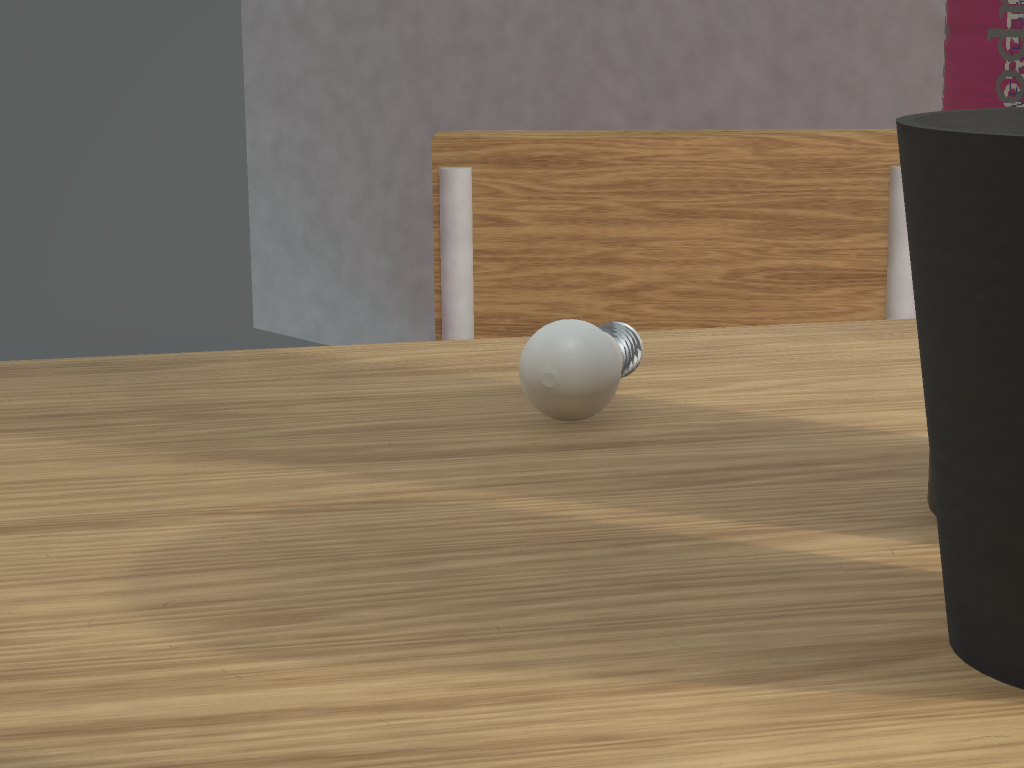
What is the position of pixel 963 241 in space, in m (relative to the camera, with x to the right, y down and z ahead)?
(0.074, -0.023, 0.305)

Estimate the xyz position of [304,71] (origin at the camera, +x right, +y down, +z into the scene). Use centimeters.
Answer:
(-57.0, -85.9, 511.7)

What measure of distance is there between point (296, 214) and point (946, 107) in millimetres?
4905

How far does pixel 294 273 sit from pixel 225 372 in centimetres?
474.1

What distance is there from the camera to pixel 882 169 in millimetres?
1559

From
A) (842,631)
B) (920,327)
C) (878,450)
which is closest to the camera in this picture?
(920,327)

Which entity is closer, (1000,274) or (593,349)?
(1000,274)

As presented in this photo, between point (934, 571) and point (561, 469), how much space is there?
0.115 metres

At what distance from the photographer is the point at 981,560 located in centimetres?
32.1

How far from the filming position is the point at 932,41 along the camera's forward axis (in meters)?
3.524

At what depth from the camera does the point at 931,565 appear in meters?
0.390

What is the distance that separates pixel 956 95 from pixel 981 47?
0.57 inches

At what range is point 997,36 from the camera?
38.6 cm

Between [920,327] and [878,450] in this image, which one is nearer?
[920,327]

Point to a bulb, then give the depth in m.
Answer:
(577, 366), 0.508 m

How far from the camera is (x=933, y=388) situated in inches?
12.80

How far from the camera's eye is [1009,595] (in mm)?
317

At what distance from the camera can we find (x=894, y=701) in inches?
12.43
